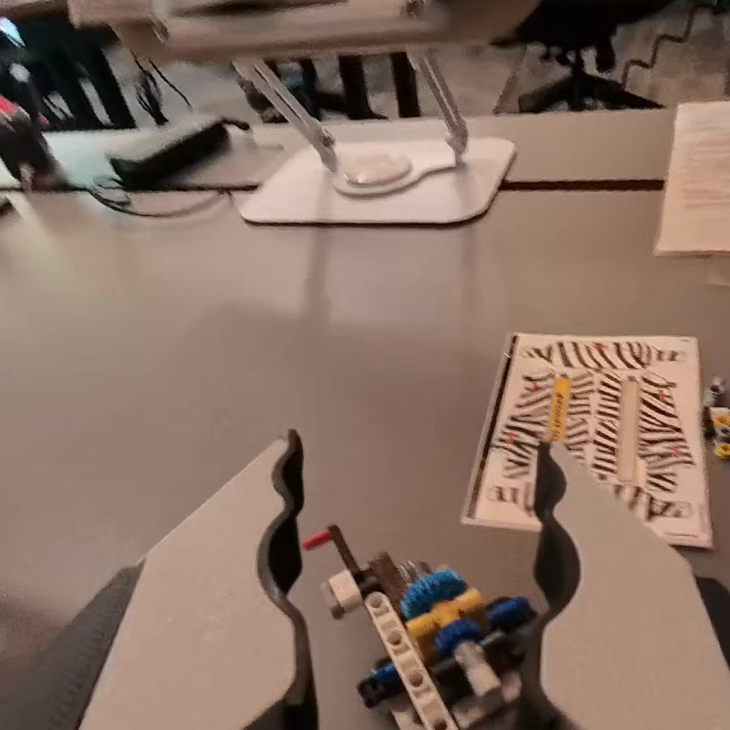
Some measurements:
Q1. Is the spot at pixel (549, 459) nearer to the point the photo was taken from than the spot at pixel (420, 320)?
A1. Yes.

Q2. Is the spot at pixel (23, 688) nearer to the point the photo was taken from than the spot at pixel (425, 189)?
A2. Yes.

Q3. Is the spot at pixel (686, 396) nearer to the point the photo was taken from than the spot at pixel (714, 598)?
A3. No.

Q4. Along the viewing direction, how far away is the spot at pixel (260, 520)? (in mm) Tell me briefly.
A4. Approximately 99 mm.

